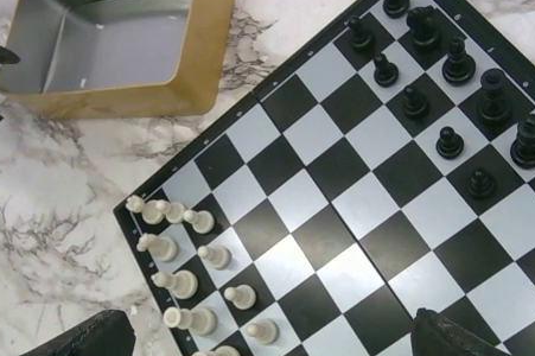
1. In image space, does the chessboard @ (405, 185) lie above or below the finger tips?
Above
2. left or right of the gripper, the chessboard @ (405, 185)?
Right
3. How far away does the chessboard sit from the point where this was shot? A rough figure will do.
31 centimetres
